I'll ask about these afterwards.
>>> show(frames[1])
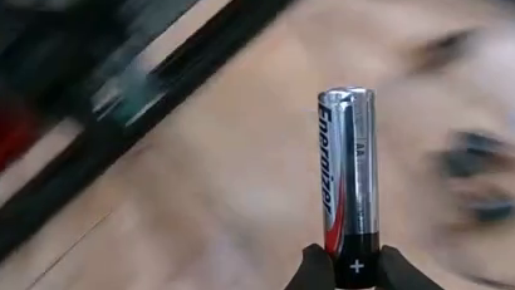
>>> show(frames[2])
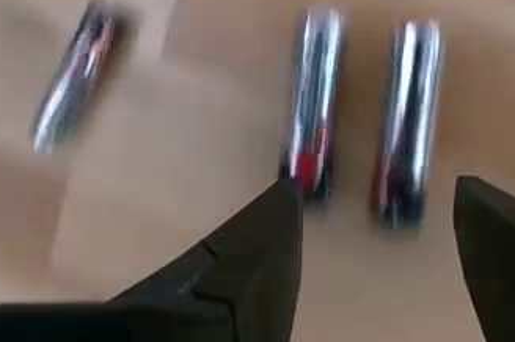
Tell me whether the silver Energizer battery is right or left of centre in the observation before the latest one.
right
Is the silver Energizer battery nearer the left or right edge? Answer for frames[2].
right
